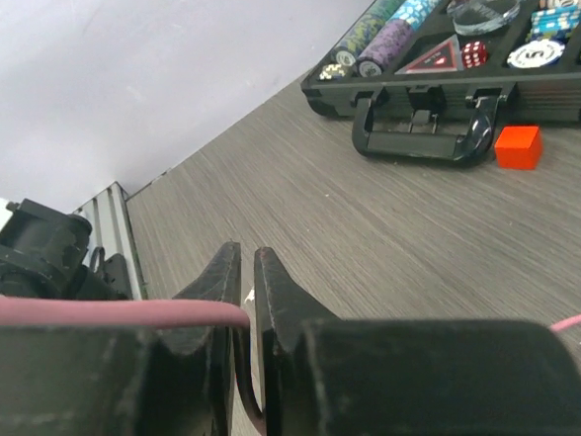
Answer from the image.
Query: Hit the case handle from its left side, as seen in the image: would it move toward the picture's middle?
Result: No
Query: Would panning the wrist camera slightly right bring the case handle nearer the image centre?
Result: Yes
